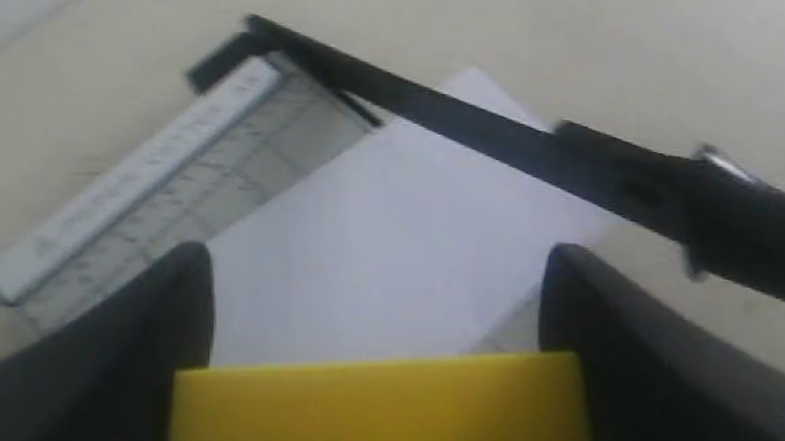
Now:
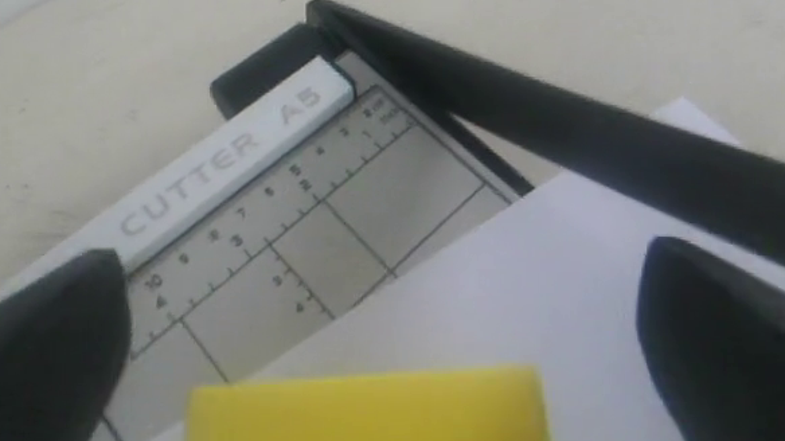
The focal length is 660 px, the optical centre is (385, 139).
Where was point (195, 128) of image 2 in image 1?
[177, 103]
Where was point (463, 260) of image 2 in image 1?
[348, 172]
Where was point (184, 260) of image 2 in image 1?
[186, 178]
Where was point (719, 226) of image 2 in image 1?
[463, 139]
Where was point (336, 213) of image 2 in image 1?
[274, 149]
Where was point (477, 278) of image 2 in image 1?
[357, 181]
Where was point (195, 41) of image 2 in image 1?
[170, 43]
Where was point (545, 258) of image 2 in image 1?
[395, 168]
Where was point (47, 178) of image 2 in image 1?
[80, 140]
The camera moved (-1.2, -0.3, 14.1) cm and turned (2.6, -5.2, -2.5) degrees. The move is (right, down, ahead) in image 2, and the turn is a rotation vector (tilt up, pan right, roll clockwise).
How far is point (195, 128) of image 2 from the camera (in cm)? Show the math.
In image 1: (177, 103)
Lens distortion: small
Corrected for the turn = (177, 103) rotated by (-2.6, 5.2, 2.5) degrees = (243, 126)
Shift in x = 243 − 195 = 48 px
Pixels from centre = 243 − 385 = -142 px
Depth = (focal length × move right − pixels from centre × move ahead) / shift = (660 × (-1.2) − (-142) × 14.1) / 48 = (-792 − (-2002.2)) / 48 = 1210.2 / 48 = 25.2 cm
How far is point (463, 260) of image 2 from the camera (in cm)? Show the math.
In image 1: (348, 172)
Lens distortion: small
Corrected for the turn = (348, 172) rotated by (-2.6, 5.2, 2.5) degrees = (406, 202)
Shift in y = 202 − 260 = -58 px
Pixels from centre = 202 − 139 = 63 px
Depth = (focal length × move down − pixels from centre × move ahead) / shift = (660 × (-0.3) − 63 × 14.1) / (-58) = (-198 − 888.3) / (-58) = -1086.3 / (-58) = 18.7 cm
